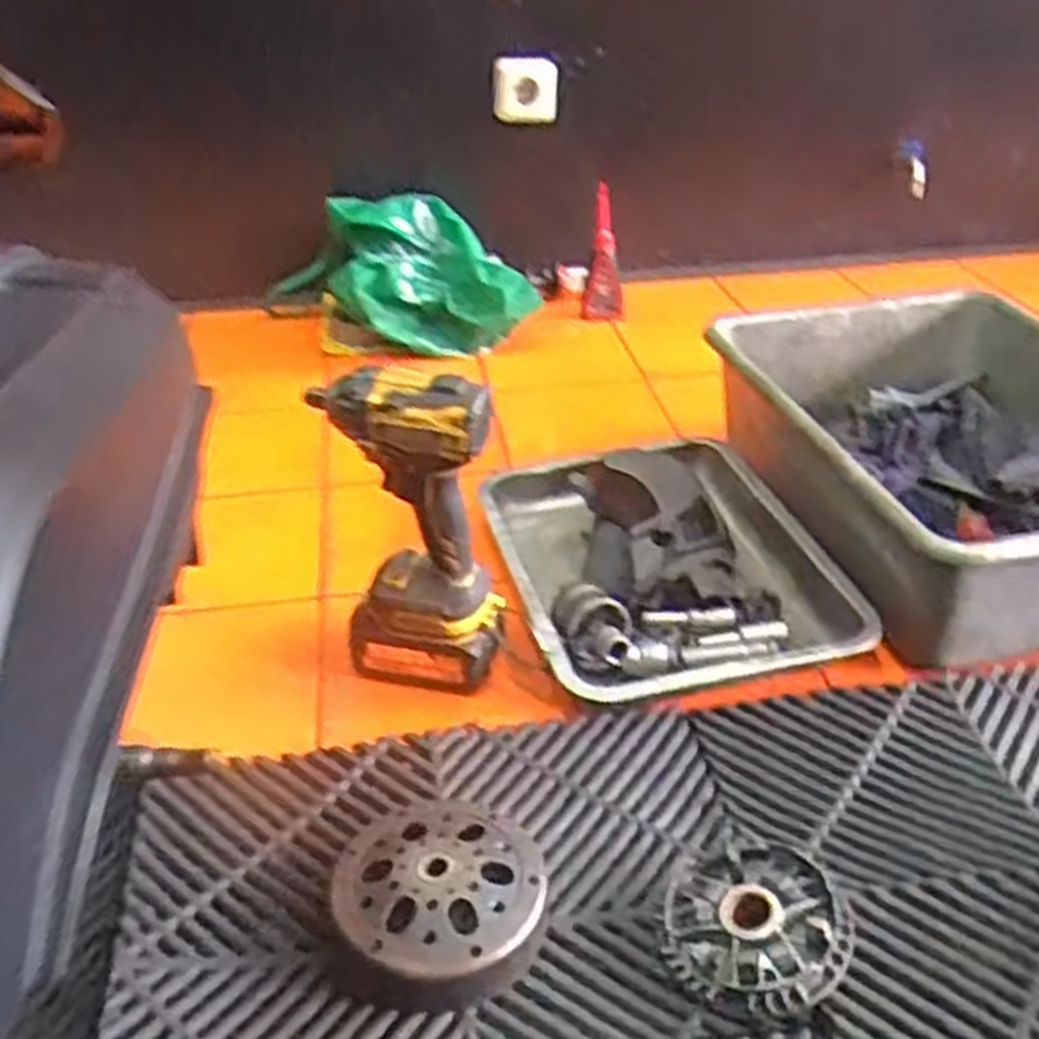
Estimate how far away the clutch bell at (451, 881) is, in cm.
64.5
